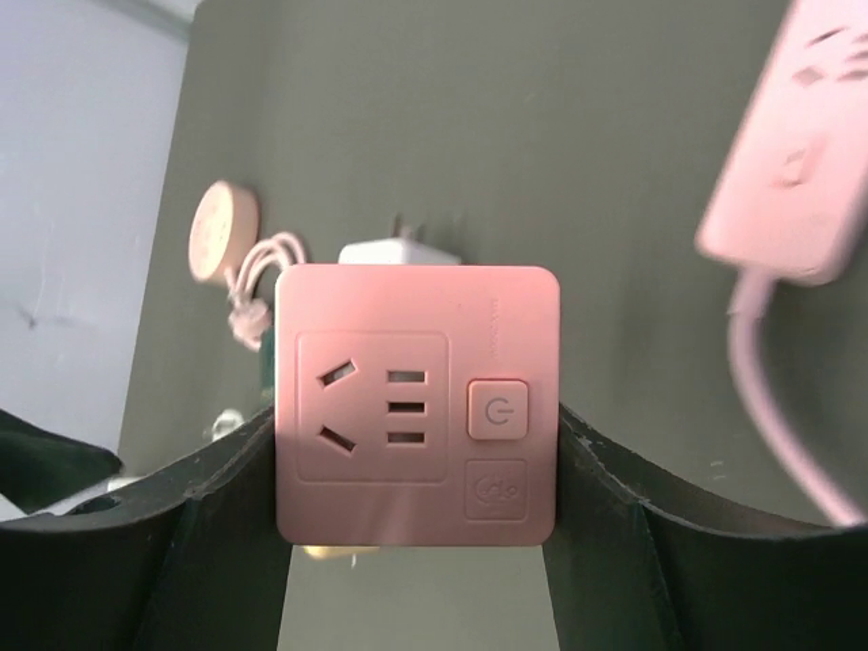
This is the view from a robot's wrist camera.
The true width of the socket at column 417, row 373 is 5.8 centimetres.
From where the picture was taken, the socket at column 417, row 373 is about 10.9 centimetres away.
